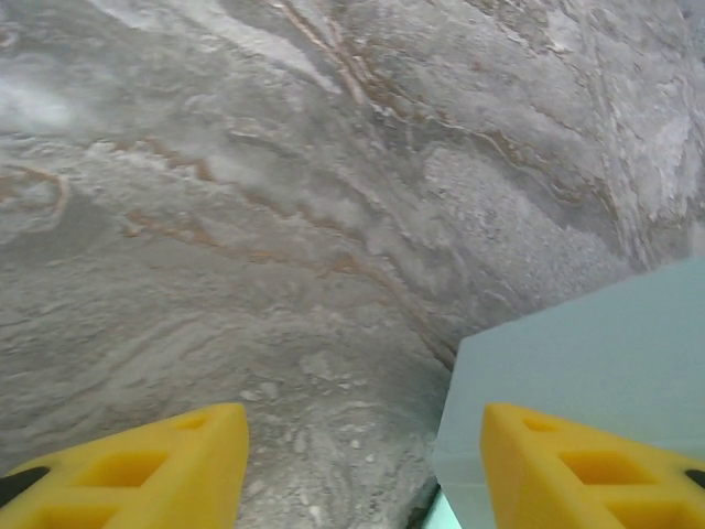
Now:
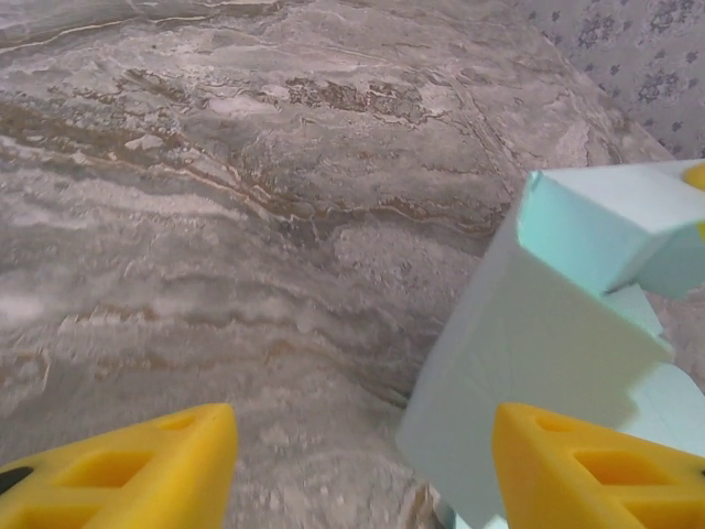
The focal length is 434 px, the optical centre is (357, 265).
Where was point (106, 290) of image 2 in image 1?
[156, 122]
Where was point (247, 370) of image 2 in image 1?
[302, 279]
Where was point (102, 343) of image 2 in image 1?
[139, 190]
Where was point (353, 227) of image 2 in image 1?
[448, 148]
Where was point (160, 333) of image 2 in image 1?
[211, 200]
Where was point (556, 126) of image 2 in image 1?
[663, 111]
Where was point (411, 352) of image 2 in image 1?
[475, 312]
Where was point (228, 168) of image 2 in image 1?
[330, 21]
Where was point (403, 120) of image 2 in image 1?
[525, 43]
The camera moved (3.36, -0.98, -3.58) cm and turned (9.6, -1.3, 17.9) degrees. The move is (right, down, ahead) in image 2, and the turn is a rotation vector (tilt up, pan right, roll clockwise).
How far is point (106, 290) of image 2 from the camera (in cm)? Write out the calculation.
In image 1: (156, 122)
Lens distortion: small
Corrected for the turn = (156, 122) rotated by (-9.6, 1.3, -17.9) degrees = (151, 263)
Shift in x = 151 - 106 = 45 px
Pixels from centre = 151 - 357 = -206 px
Depth = (focal length · move right - pixels from centre · move ahead) / shift = (434 · 3.36 - (-206) · (-3.58)) / 45 = (1458.24 - 737.48) / 45 = 720.76 / 45 = 16.0 cm
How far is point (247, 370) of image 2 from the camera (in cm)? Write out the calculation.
In image 1: (302, 279)
Lens distortion: small
Corrected for the turn = (302, 279) rotated by (-9.6, 1.3, -17.9) degrees = (329, 367)
Shift in x = 329 - 247 = 82 px
Pixels from centre = 329 - 357 = -28 px
Depth = (focal length · move right - pixels from centre · move ahead) / shift = (434 · 3.36 - (-28) · (-3.58)) / 82 = (1458.24 - 100.24) / 82 = 1358 / 82 = 16.6 cm
